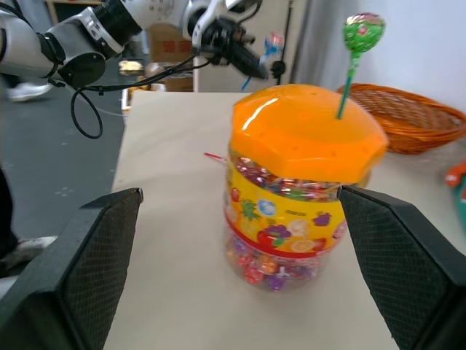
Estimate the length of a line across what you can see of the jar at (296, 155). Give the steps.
Physical size ≈ 21.5 cm
Opposite edges: (239, 273), (328, 91)
Size in the image = √((328 − 239)² + (273 − 91)²) = 203 px
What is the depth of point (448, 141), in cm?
55.8
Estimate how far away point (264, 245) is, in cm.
27.7
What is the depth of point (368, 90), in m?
0.746
